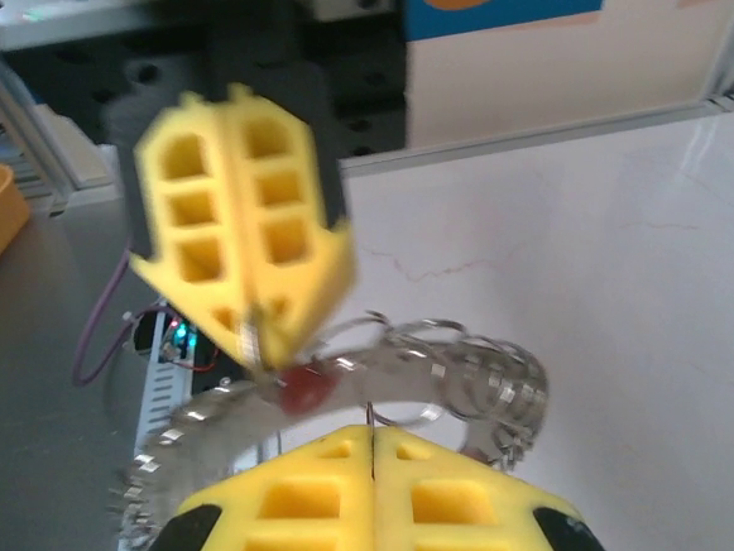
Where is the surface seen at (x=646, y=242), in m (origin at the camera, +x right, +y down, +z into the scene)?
(0.310, -0.037, 0.546)

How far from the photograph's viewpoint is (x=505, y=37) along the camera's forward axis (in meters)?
0.677

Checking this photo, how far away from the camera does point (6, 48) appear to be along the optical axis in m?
0.114

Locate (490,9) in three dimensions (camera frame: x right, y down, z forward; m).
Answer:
(0.162, -0.349, 0.644)

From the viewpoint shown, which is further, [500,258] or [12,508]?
[500,258]

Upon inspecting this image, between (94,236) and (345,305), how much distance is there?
1.176ft

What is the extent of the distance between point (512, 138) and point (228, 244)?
27.90 inches

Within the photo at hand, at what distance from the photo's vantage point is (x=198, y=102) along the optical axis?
113mm

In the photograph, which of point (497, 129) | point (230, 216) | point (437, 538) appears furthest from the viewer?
point (497, 129)

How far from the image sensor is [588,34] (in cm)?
69.5

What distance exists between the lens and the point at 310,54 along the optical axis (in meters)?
0.137

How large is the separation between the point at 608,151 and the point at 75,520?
720 millimetres

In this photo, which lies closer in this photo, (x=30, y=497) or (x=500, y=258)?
(x=30, y=497)

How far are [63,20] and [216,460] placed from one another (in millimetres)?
114

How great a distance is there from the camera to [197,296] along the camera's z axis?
11.1 centimetres

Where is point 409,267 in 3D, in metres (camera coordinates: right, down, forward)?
(0.048, -0.009, 0.552)

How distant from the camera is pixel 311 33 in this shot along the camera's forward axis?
133 mm

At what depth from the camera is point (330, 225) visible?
0.368ft

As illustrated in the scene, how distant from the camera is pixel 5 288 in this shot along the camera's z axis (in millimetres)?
589

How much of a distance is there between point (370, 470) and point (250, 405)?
0.053 metres

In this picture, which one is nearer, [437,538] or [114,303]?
[437,538]

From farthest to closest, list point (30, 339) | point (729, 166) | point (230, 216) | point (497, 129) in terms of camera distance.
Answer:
point (497, 129) → point (729, 166) → point (30, 339) → point (230, 216)

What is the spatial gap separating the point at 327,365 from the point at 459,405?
1.62 inches
